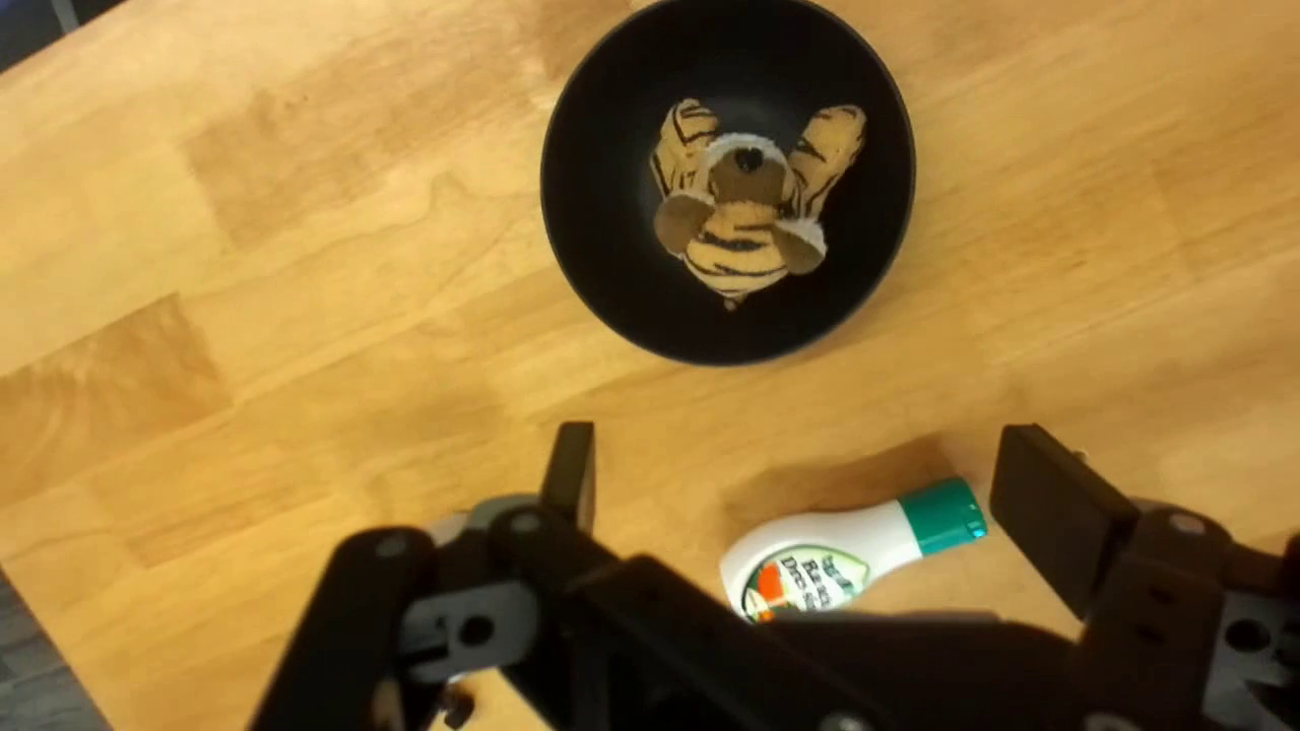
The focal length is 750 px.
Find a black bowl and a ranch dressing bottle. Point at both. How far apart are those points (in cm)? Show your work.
Black bowl: pixel (765, 57), depth: about 36.9 cm
Ranch dressing bottle: pixel (805, 561), depth: about 41.6 cm
Offset across the image: about 26.4 cm
Depth offset = 41.6 - 36.9 = 4.7 cm
Total distance = sqrt(offset across the image^2 + depth offset^2) = sqrt(26.4^2 + 4.7^2) = 26.8 cm
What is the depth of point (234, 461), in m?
0.481
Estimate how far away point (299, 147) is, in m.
0.424
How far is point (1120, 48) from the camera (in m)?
0.371
